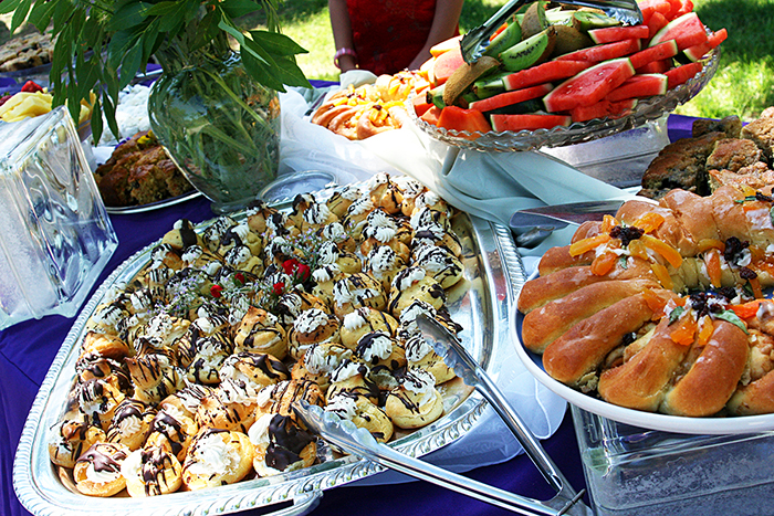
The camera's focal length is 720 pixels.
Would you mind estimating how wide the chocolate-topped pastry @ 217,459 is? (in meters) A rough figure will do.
0.05 meters.

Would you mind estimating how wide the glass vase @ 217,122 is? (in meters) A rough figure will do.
0.15 meters.

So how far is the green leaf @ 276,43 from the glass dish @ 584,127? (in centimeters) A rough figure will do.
36 centimeters.

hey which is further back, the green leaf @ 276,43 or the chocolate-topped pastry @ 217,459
The green leaf.

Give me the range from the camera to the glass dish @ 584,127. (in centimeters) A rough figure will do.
77 centimeters.

